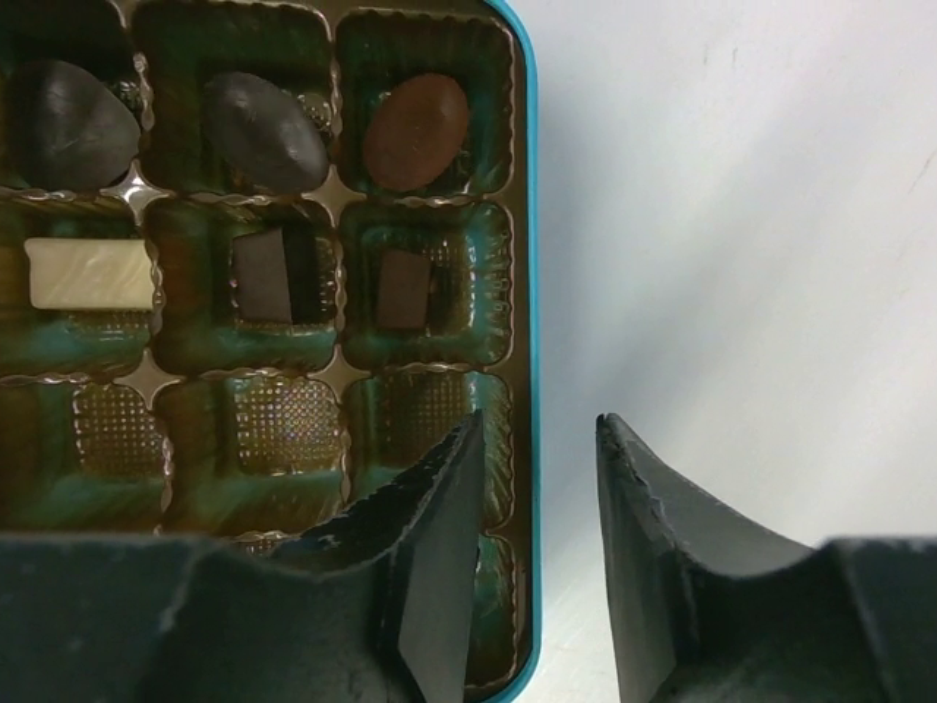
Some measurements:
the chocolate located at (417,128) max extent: 3.2 cm
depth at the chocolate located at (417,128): 15.8 cm
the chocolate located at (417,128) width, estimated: 2.1 cm
